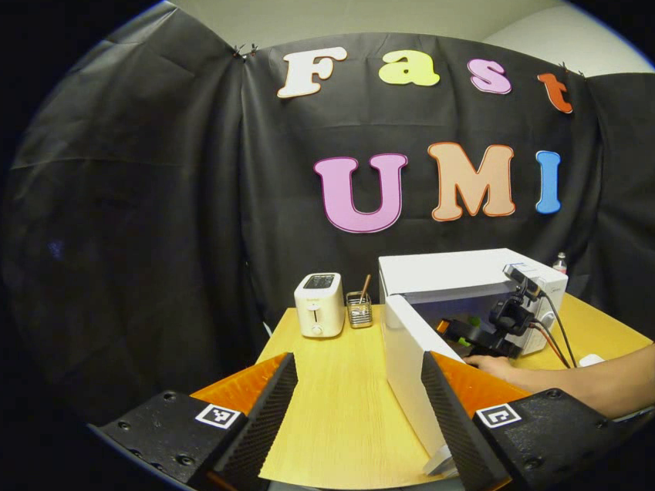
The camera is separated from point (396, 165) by 75.4 centimetres.
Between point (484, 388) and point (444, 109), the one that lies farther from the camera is point (444, 109).
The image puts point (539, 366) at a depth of 33.7 centimetres.
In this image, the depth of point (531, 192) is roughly 68.3 centimetres.
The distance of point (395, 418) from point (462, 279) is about 32.9 centimetres.
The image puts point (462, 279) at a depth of 41.4 centimetres.
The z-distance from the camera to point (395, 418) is 32.9 centimetres.
